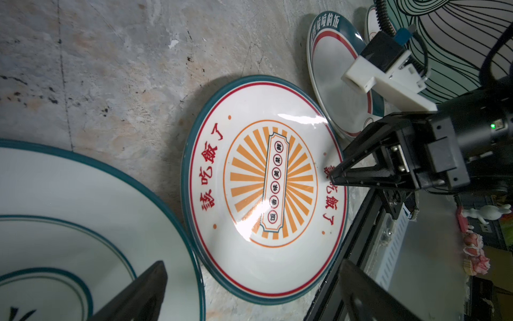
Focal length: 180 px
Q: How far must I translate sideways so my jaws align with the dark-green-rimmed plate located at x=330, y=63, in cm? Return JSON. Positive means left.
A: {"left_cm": -12.9}
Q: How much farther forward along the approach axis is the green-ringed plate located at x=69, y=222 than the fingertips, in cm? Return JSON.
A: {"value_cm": 1.9}
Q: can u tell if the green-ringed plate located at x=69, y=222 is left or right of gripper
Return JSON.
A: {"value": "left"}
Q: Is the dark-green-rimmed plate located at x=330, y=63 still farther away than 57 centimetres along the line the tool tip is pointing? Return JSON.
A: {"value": false}
